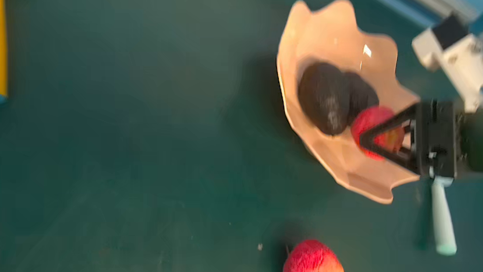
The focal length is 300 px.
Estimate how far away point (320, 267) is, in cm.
27.1
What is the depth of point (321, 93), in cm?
34.5
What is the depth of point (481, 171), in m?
0.24
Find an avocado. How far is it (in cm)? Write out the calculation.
Location: (323, 86)
Edge pixels: (321, 130), (326, 63)
Size in the image = √((326 − 321)² + (130 − 63)²) = 67 px
Real size ≈ 7.5 cm
Depth = focal length × real size ÷ size in the image = 300 × 7.5 ÷ 67 = 33.6 cm
